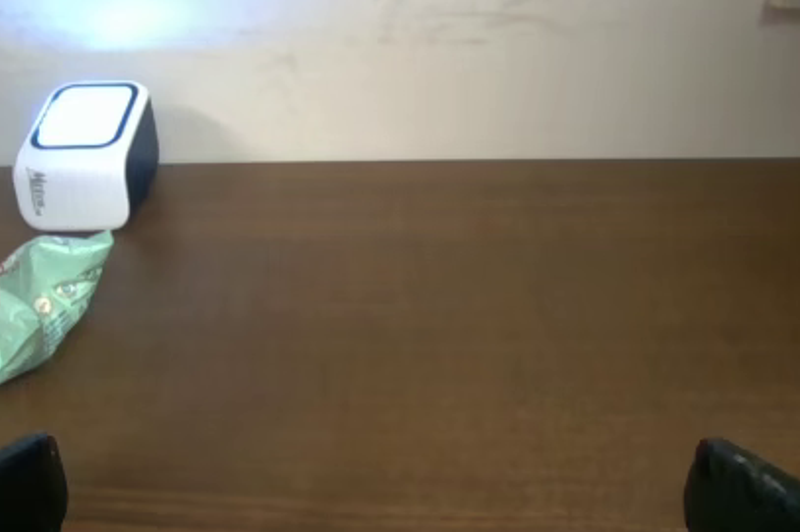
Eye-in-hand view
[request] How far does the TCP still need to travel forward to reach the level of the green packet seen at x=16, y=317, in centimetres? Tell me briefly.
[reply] Roughly 22.8 cm.
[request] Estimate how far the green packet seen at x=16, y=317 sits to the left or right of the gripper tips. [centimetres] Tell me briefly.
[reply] About 19.8 cm left.
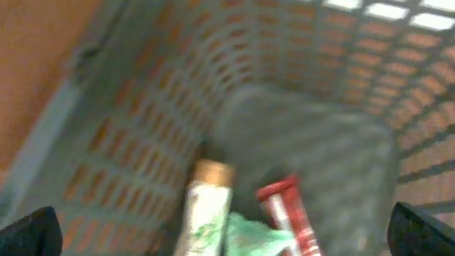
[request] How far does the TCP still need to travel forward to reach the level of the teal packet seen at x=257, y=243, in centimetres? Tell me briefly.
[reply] Roughly 18.4 cm.
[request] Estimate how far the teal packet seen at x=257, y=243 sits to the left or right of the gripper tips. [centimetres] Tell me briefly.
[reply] About 3.2 cm right.
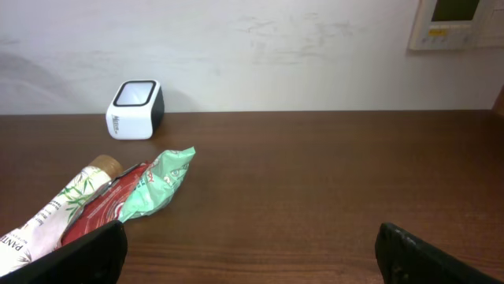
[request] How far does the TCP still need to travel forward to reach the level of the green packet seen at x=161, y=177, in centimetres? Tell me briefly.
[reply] Roughly 21.2 cm.
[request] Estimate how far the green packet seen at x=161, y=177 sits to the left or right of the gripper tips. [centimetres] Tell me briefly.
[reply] About 11.7 cm left.
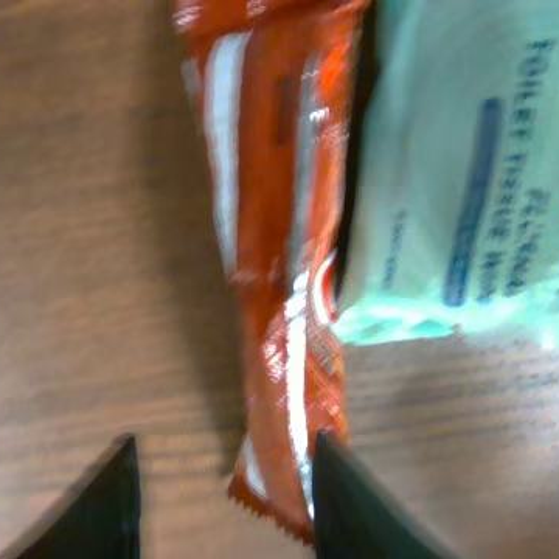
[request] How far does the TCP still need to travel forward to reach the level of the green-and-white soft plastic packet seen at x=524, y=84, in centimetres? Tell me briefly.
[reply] Roughly 4.0 cm.
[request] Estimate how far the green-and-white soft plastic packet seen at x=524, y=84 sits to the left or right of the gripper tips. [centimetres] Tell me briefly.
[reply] About 6.2 cm right.
